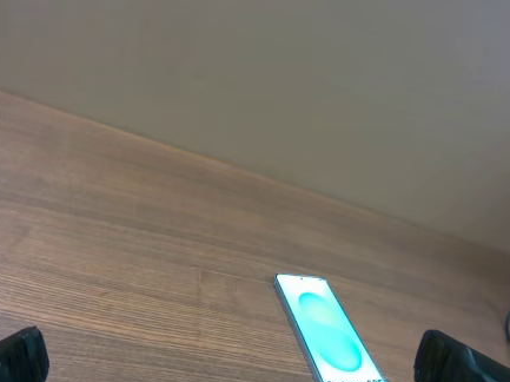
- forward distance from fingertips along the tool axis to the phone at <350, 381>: 6.3 in
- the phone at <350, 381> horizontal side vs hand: right
